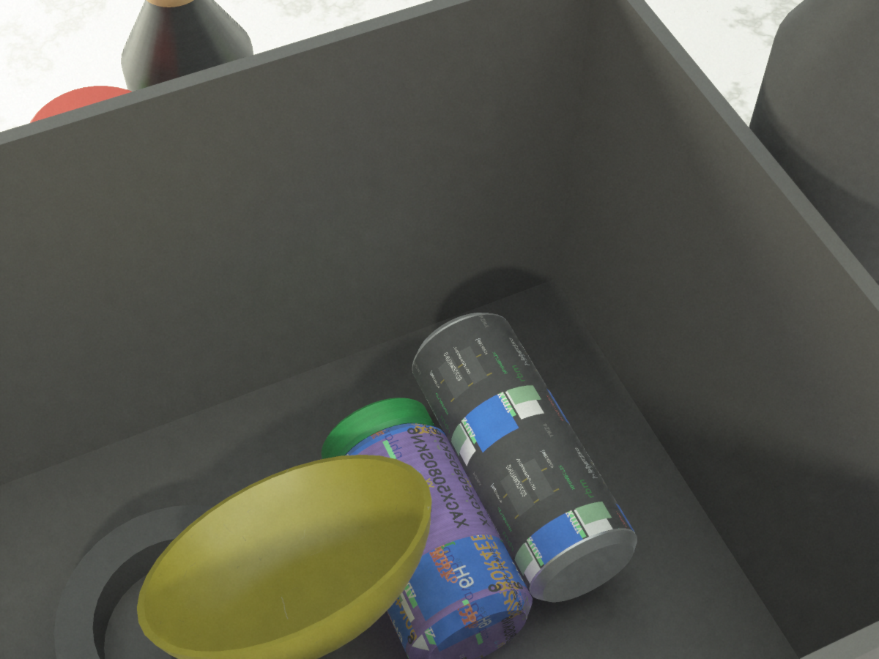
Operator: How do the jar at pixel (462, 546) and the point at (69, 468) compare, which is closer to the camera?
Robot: The jar at pixel (462, 546).
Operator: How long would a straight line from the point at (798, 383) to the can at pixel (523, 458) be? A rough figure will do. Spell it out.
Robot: Thirteen centimetres.
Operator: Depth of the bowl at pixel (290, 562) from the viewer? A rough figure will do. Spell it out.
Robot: Fifty-six centimetres.
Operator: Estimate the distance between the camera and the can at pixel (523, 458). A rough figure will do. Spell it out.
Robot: Fifty-six centimetres.
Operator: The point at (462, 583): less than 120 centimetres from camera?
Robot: Yes.
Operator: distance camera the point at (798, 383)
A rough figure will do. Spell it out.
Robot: Fifty centimetres.
